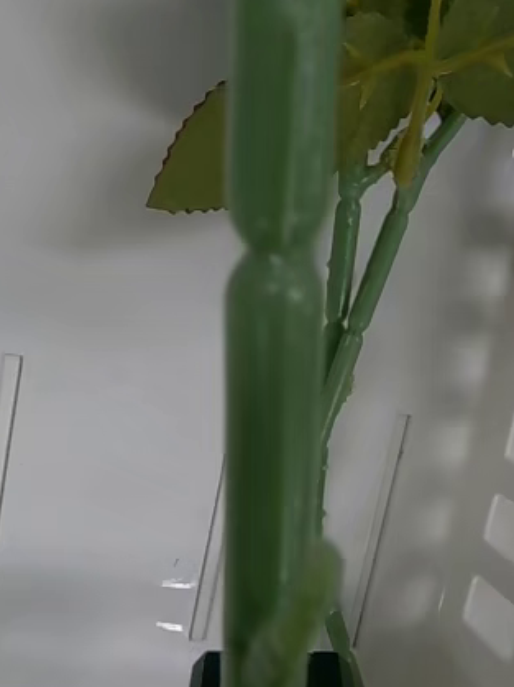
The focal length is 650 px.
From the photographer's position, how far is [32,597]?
0.17m

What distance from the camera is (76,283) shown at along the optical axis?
0.529 ft

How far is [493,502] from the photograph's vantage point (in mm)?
184

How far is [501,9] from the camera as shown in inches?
4.85

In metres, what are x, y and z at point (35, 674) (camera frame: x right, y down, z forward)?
(-0.061, 0.092, 0.176)

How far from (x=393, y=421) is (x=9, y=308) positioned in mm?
108

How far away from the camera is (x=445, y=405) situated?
0.19 m

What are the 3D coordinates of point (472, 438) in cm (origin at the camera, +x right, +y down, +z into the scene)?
(6.3, 2.8, 18.9)

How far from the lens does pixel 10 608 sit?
172 mm

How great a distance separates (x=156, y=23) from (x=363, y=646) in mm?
184

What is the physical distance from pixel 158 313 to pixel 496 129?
0.348 ft

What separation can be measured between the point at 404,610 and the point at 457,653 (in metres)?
0.02

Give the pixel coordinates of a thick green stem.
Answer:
(276, 318)

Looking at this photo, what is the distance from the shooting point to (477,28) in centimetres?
12.6

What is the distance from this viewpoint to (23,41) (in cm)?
14.9
